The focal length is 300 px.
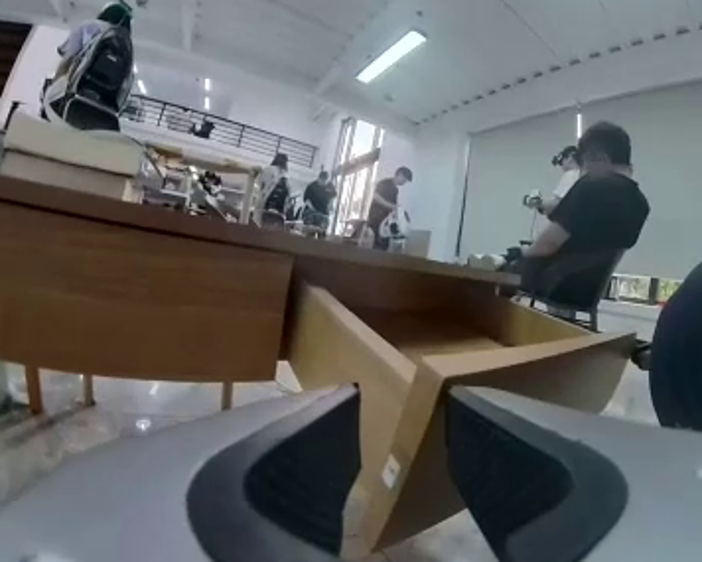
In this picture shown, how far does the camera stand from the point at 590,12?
4.783 ft

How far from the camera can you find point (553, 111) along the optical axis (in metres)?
2.685

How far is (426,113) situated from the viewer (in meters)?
4.330

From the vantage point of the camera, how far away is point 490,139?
3.634 metres

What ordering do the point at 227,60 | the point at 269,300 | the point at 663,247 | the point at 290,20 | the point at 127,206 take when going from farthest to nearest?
the point at 227,60 → the point at 290,20 → the point at 663,247 → the point at 269,300 → the point at 127,206

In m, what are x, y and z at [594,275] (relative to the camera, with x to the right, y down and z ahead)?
(1.014, 0.001, 1.003)

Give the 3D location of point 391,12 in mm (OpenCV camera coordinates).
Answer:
(313, -2673, 2259)

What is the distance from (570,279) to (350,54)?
11.765 ft

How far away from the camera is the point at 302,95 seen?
12.978 feet

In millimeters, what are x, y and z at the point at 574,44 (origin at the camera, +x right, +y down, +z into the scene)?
(2206, -2381, 1906)

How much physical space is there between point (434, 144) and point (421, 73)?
4.382 ft

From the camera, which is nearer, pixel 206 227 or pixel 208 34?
pixel 206 227

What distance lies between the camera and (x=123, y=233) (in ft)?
0.653

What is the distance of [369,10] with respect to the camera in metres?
2.331

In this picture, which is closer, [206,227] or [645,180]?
[206,227]

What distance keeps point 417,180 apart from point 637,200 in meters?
4.208

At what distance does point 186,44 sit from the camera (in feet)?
9.812

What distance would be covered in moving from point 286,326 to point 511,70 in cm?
399.6

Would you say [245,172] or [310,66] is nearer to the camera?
[245,172]

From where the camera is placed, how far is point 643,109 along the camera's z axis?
1798mm

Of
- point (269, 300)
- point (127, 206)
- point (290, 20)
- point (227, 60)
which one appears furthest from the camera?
point (227, 60)

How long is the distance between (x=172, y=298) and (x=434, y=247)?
14.523 ft

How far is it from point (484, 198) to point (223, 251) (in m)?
4.189
